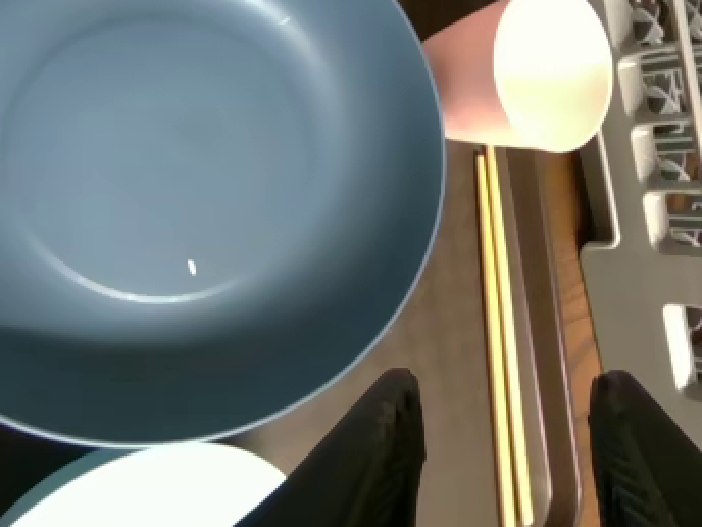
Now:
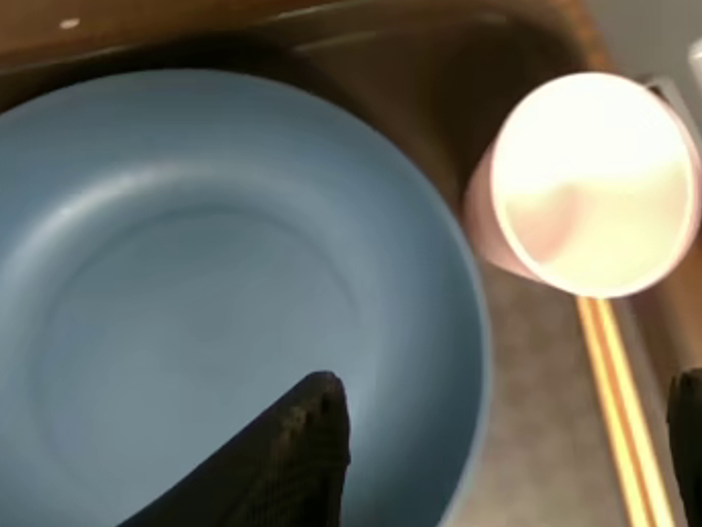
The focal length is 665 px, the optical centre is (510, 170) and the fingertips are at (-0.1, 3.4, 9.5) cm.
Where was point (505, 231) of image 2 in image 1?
[498, 90]
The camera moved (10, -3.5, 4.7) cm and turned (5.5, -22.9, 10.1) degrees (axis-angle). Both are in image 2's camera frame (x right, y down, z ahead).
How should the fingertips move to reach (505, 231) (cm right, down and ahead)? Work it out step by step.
Match in image 1: (498, 90)
Lens distortion: small
Corrected for the turn = (498, 90) rotated by (-5.5, 22.9, -10.1) degrees = (765, 130)
Disparity in x = 765 - 505 = 260 px
Pixels from centre = 765 - 510 = 255 px
Depth = (focal length * move right - pixels from centre * move ahead) / disparity = (665 * 10 - 255 * 4.7) / 260 = (6650 - 1198.5) / 260 = 5451.5 / 260 = 21.0 cm
Right of the camera = (x - centre x) * depth / focal length = (505 - 510) * 21.0 / 665 = -0.2 cm
Down from the camera = (y - centre y) * depth / focal length = (231 - 170) * 21.0 / 665 = 1.9 cm
From the fingertips = (right, down, depth) - fingertips = (-0.2, 1.9, 21.0) - (-0.1, 3.4, 9.5) = (-0.1, -1.5, 11.5) cm
Is that point where the fingertips would close? no
